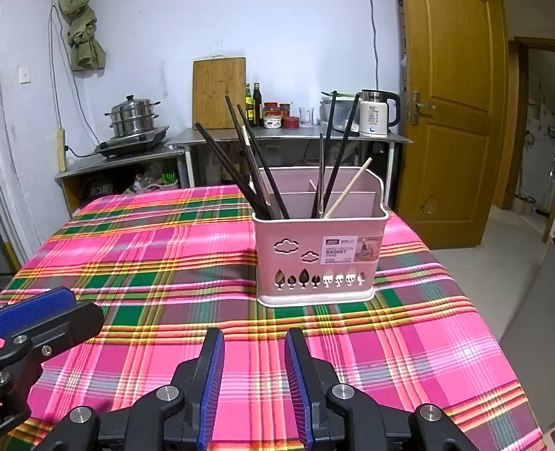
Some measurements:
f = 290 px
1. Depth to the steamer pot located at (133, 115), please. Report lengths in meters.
From where the picture was taken, the steamer pot located at (133, 115) is about 1.31 m away.
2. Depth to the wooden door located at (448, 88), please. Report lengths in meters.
From where the picture was taken, the wooden door located at (448, 88) is about 1.31 m away.
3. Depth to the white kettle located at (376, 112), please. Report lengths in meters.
From where the picture was taken, the white kettle located at (376, 112) is about 1.28 m away.
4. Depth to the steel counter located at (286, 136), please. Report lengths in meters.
From where the picture was taken, the steel counter located at (286, 136) is about 1.33 m away.
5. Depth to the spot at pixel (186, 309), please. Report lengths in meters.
From where the picture was taken, the spot at pixel (186, 309) is about 0.33 m away.
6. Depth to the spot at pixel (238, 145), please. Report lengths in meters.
From where the picture was taken, the spot at pixel (238, 145) is about 1.64 m away.
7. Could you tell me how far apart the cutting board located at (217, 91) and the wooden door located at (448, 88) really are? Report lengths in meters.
Measured in 3D, the distance from the cutting board located at (217, 91) to the wooden door located at (448, 88) is 1.32 m.
